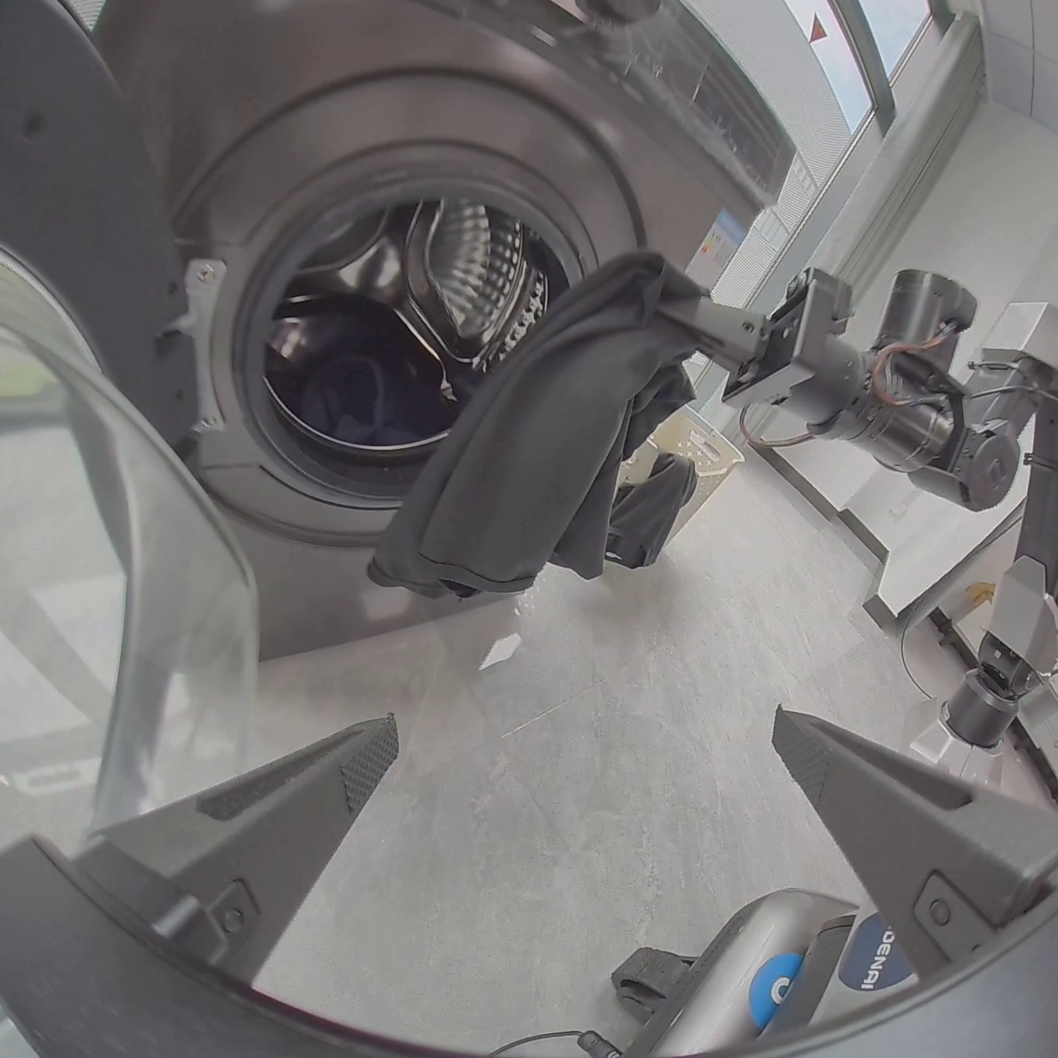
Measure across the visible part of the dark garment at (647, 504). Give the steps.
Real size ≈ 24.4 cm
Edge pixels: (616, 561), (676, 455)
Size in the image = sqrt((676 - 616)^2 + (561 - 455)^2) = 122 px
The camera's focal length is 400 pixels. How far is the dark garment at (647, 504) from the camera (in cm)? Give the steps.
Depth = focal length * real size / size in the image = 400 * 24.4 / 122 = 80.0 cm
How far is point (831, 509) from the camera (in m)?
2.171
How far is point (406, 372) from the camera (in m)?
0.595
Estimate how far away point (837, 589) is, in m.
1.493
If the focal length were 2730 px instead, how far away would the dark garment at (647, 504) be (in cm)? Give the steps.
Depth = focal length * real size / size in the image = 2730 * 24.4 / 122 = 546.0 cm
